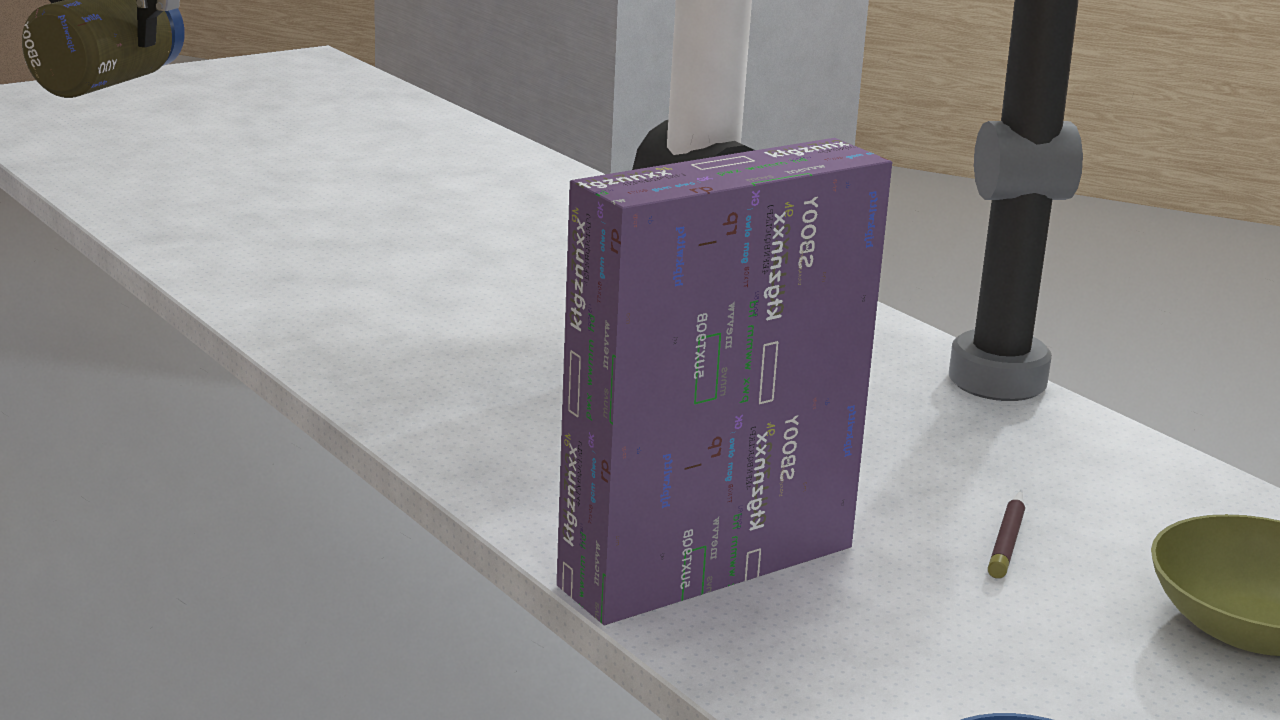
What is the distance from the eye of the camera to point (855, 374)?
123.6 cm

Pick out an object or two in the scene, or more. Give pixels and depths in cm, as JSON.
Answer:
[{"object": "jar", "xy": [95, 45], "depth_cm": 117.3}]

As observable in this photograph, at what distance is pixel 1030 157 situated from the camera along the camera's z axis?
1.47m

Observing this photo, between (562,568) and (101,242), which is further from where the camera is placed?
(101,242)

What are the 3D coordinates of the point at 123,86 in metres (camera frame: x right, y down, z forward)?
(-0.649, -0.343, 2.303)

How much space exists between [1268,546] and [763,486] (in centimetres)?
35.9

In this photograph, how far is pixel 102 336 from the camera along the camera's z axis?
3.17 m

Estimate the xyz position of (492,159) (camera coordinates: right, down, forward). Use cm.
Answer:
(-16.9, -22.9, 209.5)

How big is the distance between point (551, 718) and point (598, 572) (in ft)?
3.45

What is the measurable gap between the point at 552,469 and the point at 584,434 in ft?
0.76

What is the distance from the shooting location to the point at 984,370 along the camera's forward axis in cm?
153.3

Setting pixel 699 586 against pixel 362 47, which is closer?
pixel 699 586

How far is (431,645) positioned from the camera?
7.608 feet

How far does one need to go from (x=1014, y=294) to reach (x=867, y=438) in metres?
0.18

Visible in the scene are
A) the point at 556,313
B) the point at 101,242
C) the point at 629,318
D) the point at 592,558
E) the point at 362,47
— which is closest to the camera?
the point at 629,318

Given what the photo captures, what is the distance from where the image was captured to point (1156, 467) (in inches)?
56.67

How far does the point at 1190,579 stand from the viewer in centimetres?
125.3

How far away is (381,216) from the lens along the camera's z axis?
1898 mm
